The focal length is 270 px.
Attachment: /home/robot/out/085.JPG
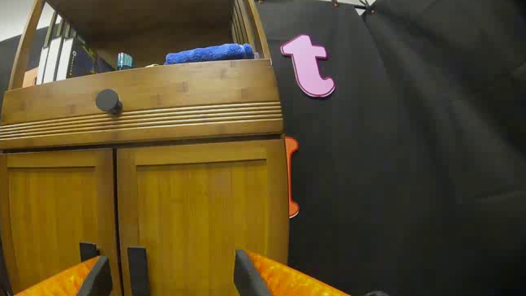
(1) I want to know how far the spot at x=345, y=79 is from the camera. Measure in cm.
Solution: 88.0 centimeters
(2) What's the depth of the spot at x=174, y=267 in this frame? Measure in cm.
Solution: 33.7 centimeters
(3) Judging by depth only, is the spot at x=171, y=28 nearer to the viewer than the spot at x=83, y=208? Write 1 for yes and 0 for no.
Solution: 0
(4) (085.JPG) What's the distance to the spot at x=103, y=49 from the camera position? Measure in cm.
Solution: 65.6 centimeters
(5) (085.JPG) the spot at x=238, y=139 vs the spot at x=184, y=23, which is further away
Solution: The spot at x=184, y=23
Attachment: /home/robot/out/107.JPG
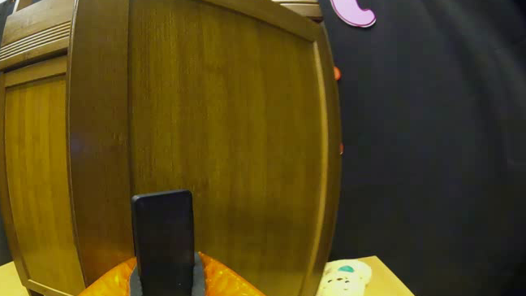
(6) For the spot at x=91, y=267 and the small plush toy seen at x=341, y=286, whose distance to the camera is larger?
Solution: The small plush toy seen at x=341, y=286
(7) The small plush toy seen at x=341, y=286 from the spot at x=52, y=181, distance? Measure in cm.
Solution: 58.6 centimeters
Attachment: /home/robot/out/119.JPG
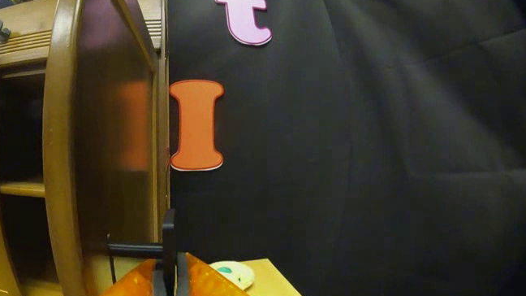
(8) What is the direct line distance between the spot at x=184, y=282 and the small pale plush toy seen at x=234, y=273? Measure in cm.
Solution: 53.7 centimeters
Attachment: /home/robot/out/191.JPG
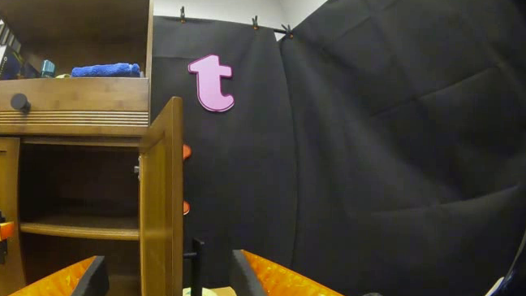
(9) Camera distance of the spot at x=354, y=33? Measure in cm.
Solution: 82.8 centimeters
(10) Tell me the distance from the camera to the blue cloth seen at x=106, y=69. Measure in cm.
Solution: 43.9 centimeters
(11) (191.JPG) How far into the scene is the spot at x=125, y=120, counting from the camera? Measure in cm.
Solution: 41.7 centimeters
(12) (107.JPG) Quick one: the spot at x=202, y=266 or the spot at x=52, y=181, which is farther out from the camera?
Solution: The spot at x=52, y=181
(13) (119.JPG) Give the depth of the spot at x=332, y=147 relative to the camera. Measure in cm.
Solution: 77.6 centimeters
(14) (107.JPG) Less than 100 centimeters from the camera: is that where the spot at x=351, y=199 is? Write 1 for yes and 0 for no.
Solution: 1
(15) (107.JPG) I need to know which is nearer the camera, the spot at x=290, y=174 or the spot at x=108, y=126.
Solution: The spot at x=108, y=126
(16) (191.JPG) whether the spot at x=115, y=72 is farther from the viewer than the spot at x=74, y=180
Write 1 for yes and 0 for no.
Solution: 0
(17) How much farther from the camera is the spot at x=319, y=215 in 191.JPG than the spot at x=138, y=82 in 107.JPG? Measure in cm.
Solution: 76.1 centimeters
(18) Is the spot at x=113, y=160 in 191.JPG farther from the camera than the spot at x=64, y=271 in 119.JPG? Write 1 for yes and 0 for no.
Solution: 1
